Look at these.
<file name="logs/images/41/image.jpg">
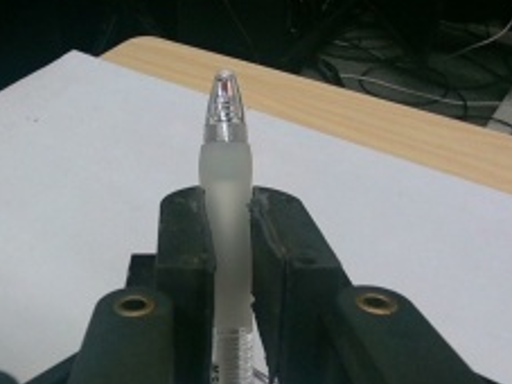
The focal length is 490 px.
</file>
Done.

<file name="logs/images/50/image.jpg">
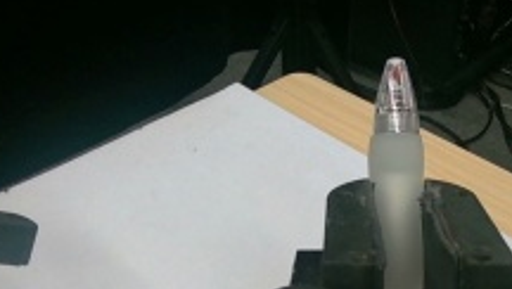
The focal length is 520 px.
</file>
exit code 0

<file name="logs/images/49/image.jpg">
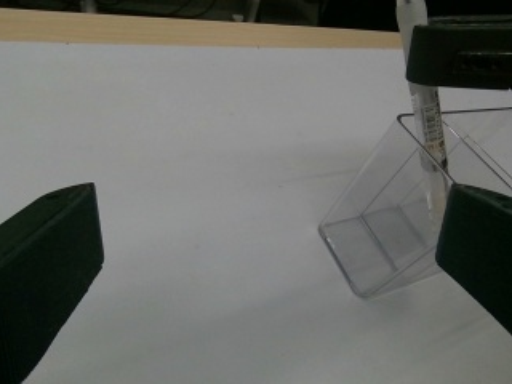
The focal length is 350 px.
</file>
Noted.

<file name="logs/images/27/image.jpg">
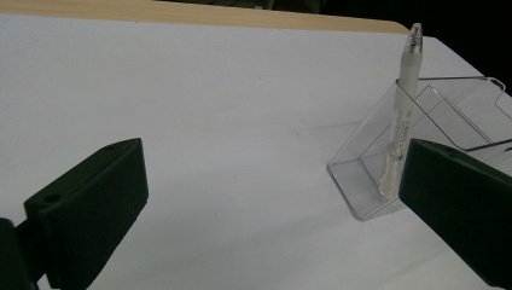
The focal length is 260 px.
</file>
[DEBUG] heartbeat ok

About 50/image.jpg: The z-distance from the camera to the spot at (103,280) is 0.37 m.
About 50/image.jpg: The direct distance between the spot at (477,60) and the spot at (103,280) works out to 1.56 m.
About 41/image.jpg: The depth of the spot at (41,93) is 0.40 m.
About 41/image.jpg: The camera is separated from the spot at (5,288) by 0.25 m.
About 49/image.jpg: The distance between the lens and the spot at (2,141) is 0.22 m.
